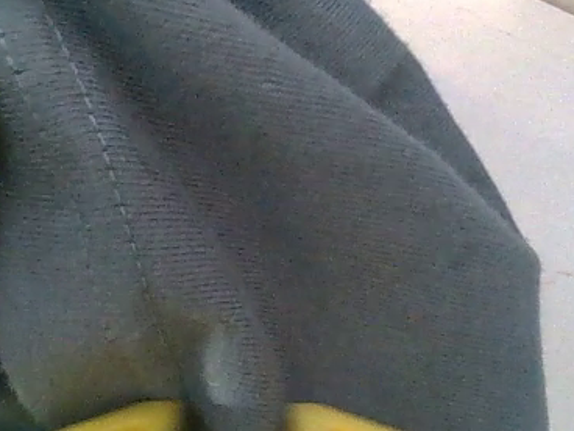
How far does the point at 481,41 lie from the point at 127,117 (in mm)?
473

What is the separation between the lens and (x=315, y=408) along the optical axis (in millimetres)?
89

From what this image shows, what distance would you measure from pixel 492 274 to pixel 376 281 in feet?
0.059

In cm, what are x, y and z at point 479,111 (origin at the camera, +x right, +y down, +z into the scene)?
(13.4, -7.3, 44.3)

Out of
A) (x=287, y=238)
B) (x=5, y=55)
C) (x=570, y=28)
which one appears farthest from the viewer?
(x=570, y=28)

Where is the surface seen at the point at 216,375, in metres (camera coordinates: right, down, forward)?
(-0.010, 0.022, 0.085)

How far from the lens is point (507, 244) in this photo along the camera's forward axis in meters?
0.099

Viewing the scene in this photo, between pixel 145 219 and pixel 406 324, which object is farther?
pixel 406 324

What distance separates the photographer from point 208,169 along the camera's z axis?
3.41 inches

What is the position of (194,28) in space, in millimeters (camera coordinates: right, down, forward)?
(-12, -24, 77)

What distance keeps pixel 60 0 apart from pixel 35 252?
1.28 inches

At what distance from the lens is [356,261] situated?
96 mm

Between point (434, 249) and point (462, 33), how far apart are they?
1.489ft

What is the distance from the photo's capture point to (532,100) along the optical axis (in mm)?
456

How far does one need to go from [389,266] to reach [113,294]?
0.140 feet

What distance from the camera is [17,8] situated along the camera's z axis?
7.3 cm

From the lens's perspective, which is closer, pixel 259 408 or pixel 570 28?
pixel 259 408

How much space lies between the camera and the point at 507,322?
0.102m

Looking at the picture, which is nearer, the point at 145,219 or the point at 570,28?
the point at 145,219

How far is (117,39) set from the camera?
0.077 metres

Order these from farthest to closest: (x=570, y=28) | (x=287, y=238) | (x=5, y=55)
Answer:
(x=570, y=28) > (x=287, y=238) > (x=5, y=55)

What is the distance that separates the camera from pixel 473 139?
42.3cm

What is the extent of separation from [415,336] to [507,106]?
385 millimetres
